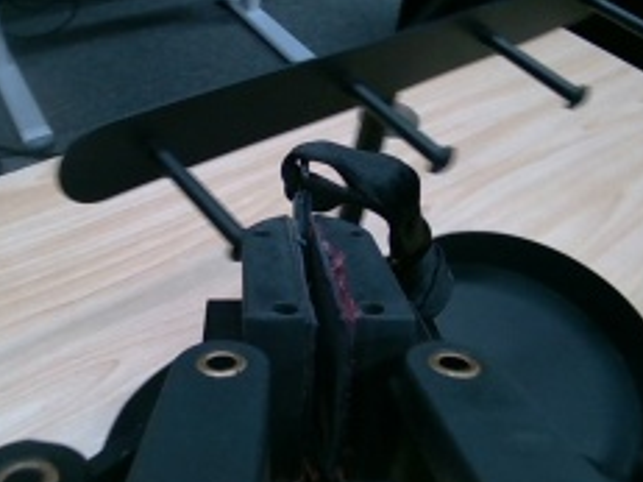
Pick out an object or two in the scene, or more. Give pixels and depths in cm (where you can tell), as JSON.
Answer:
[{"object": "black strap", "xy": [366, 185]}, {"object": "rack", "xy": [377, 73], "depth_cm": 19.1}]

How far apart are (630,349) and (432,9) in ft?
4.47

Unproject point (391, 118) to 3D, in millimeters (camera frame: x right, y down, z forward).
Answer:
(19, -35, 175)

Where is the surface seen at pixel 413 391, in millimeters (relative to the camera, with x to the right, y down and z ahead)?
(10, 17, 71)

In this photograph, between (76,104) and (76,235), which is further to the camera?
(76,104)

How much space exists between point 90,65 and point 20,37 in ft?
0.82

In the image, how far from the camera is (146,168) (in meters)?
0.15

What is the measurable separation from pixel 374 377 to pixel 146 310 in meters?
0.28

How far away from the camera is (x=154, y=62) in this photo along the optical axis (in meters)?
1.58

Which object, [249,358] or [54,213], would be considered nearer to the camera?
[249,358]

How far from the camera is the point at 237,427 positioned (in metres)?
0.06

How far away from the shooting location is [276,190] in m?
0.41

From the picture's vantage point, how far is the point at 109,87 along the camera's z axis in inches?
58.53

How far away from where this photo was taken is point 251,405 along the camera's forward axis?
64mm

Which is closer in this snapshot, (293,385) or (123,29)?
(293,385)

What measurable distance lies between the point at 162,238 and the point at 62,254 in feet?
0.20

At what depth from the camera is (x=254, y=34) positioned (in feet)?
5.71

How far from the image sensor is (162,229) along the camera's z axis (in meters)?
0.38
